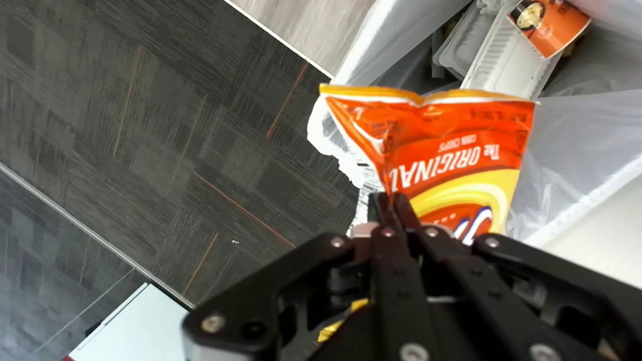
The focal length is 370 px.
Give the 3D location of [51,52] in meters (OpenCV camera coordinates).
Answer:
(-1.199, -0.567, 1.626)

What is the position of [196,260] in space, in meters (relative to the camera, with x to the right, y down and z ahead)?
(-0.664, 0.419, 1.931)

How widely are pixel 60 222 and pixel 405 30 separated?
2.40 meters

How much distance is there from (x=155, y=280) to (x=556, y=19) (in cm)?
220.2

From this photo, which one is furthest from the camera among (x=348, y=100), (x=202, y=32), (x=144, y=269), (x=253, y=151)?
(x=144, y=269)

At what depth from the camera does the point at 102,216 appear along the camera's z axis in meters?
2.04

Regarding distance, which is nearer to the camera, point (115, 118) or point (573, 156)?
point (573, 156)

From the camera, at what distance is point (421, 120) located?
0.567 feet

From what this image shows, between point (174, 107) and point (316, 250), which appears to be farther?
point (174, 107)

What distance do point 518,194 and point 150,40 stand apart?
142.1 centimetres

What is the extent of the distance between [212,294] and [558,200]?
187.2 cm

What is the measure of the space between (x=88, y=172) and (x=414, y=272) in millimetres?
2201

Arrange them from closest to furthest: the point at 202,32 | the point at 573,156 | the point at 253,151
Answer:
the point at 573,156 → the point at 202,32 → the point at 253,151

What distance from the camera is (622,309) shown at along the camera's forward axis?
9.1 centimetres

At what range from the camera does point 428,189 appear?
180mm

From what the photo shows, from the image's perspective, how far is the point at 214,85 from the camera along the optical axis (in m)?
1.42

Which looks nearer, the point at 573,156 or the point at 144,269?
the point at 573,156

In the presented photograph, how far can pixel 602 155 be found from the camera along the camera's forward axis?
0.47 metres

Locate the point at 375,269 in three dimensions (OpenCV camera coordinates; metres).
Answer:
(0.014, 0.024, 0.099)

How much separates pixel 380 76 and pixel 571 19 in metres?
0.35

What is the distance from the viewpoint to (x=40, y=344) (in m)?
3.14

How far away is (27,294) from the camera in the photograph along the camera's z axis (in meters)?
2.79

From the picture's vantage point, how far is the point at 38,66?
1689mm
